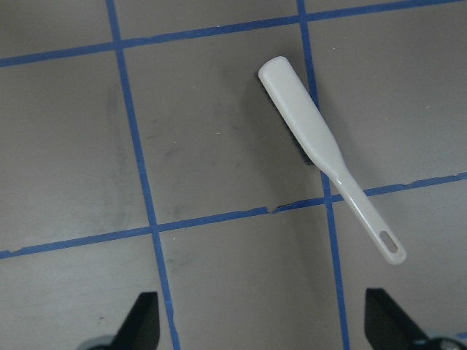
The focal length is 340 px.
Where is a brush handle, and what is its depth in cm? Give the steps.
Position in the image: (289, 95)
Edges: (268, 61), (392, 263)
Apparent span = √((392 − 268)² + (263 − 61)²) = 237 px
Actual span ≈ 26.7 cm
Distance = focal length × actual span / apparent span = 340 × 26.7 / 237 = 38.3 cm
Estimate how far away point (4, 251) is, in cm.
43.7
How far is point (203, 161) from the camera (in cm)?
44.1
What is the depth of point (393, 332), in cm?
11.9
